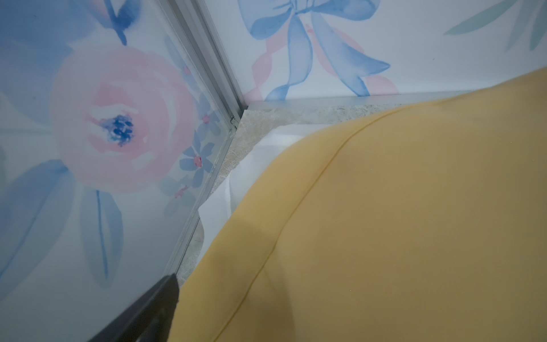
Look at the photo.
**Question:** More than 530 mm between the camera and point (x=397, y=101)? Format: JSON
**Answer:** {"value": false}

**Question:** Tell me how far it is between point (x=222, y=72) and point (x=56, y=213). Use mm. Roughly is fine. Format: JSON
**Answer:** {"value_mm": 216}

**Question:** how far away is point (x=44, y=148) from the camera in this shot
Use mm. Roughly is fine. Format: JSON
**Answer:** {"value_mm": 132}

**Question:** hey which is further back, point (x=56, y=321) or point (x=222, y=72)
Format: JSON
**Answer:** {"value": "point (x=222, y=72)"}

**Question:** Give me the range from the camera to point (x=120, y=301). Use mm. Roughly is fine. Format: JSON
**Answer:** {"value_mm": 187}

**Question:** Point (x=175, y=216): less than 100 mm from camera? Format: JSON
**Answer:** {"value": false}

